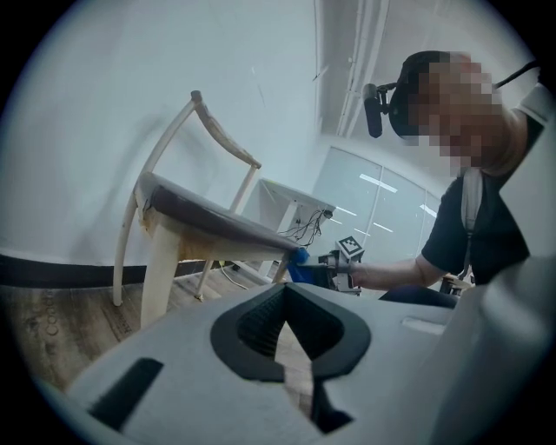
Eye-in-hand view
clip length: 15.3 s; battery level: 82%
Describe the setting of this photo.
It is an indoor room with plain pale walls, a wood-look floor and glass panels in the background.
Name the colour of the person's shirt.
Black or very dark
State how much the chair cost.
Can't tell from the photo
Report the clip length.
The clip length is 15.3 s.
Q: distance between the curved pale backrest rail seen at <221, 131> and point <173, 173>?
Roughly 23.5 centimetres.
